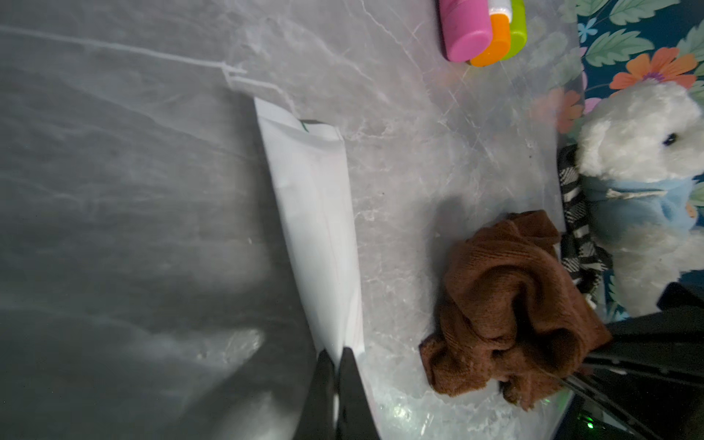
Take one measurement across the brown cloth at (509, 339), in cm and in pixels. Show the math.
True size ≈ 10.2 cm
Edge pixels: (461, 243), (539, 399)
Apparent size = sqrt((539 - 461)^2 + (399 - 243)^2) = 174 px
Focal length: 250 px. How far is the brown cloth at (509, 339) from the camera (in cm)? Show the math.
Depth = focal length * true size / apparent size = 250 * 10.2 / 174 = 14.7 cm
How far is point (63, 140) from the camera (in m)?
0.072
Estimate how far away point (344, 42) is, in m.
0.131
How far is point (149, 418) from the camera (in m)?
0.080
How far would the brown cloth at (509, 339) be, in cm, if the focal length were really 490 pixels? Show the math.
Depth = focal length * true size / apparent size = 490 * 10.2 / 174 = 28.7 cm
